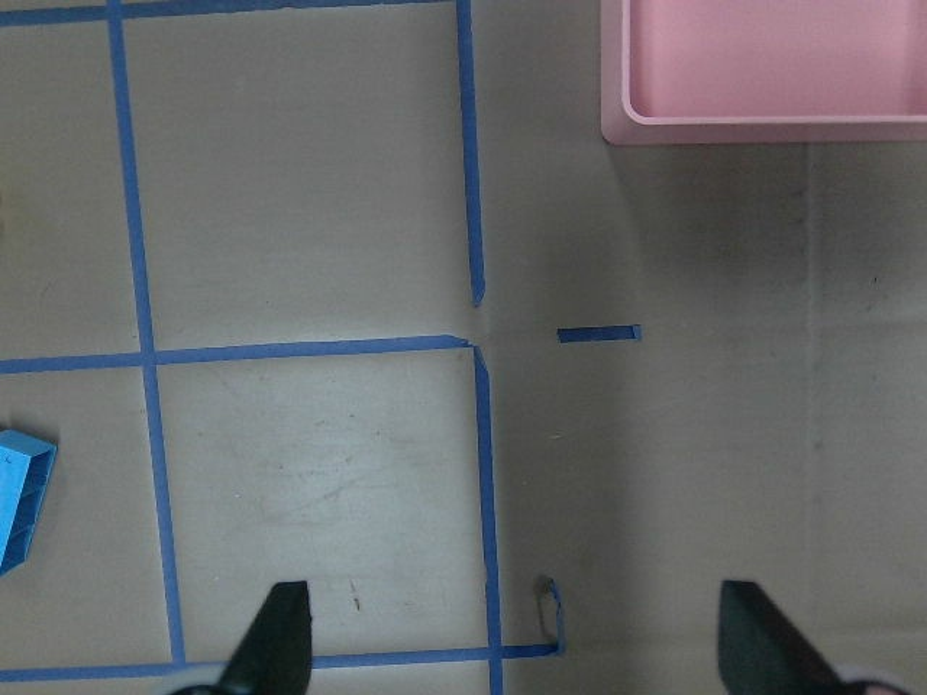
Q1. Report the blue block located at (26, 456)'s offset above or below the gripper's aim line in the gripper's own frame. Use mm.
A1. 50 down

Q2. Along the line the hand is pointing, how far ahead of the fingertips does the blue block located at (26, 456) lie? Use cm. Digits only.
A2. 29.7

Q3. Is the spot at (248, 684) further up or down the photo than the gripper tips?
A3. down

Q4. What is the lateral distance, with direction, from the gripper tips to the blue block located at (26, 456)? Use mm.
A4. 319 left

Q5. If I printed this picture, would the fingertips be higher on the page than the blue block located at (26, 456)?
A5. no

